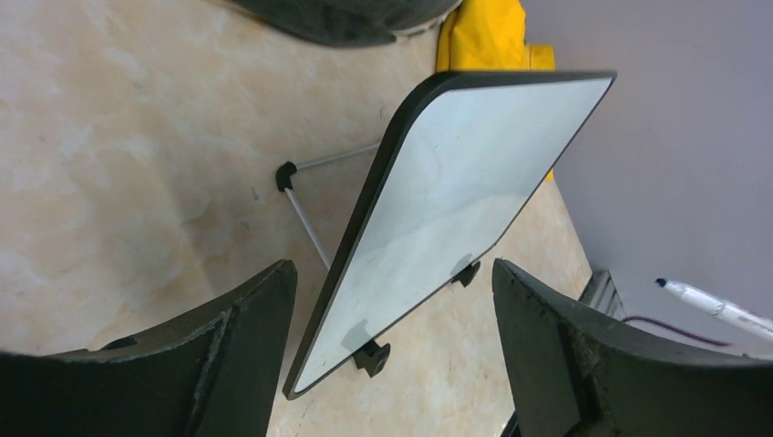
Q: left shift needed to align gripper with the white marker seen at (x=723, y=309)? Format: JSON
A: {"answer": false}
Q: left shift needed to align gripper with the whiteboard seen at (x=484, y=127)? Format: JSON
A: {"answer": false}
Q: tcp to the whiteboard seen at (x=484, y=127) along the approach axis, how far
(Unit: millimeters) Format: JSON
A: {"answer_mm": 65}
